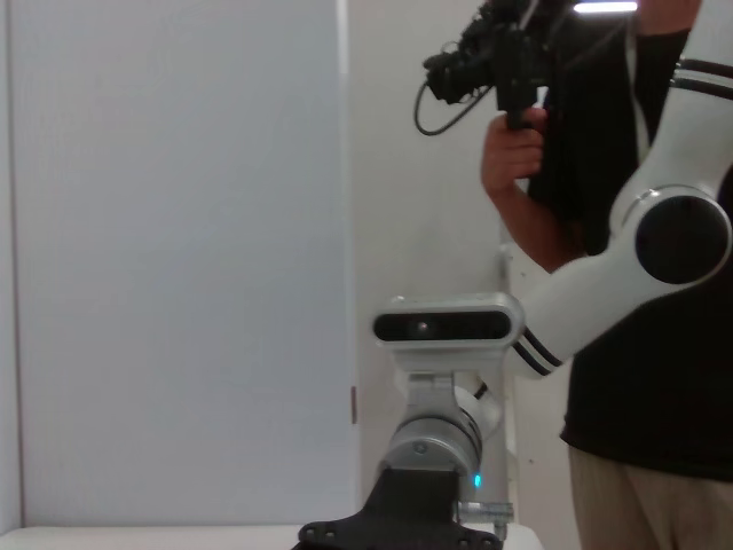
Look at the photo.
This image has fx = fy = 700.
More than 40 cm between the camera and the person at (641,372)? Yes
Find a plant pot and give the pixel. I can't spot any plant pot.
